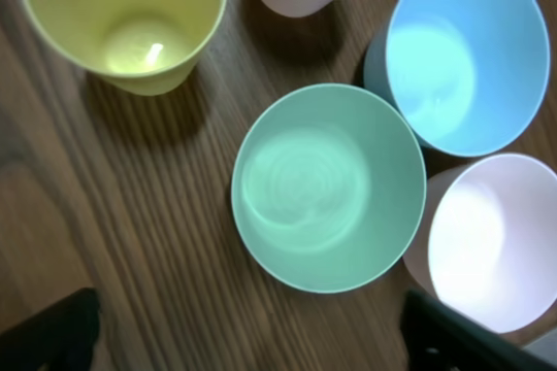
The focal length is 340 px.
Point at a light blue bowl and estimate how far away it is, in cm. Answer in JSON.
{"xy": [456, 65], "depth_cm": 25.7}
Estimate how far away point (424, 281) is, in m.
0.221
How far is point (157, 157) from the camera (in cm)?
21.5
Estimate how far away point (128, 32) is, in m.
0.207
